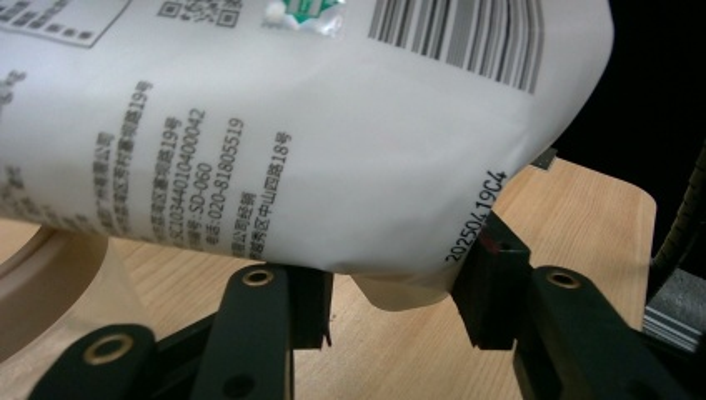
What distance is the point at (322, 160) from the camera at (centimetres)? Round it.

I'd say 6 cm.

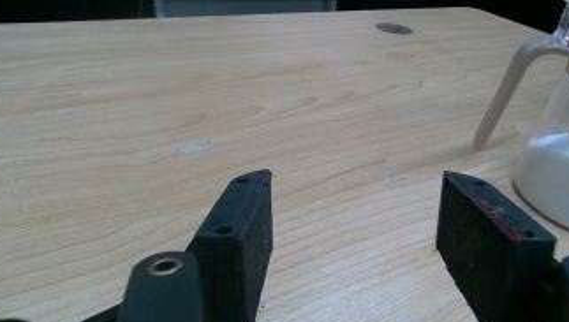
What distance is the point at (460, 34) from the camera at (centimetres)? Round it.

I'd say 51 cm.

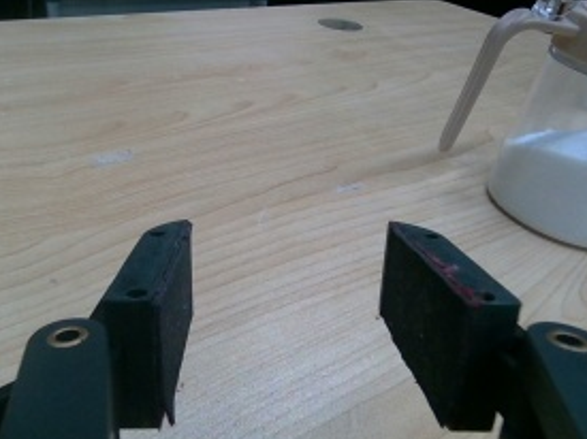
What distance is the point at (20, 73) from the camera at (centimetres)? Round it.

I'd say 31 cm.

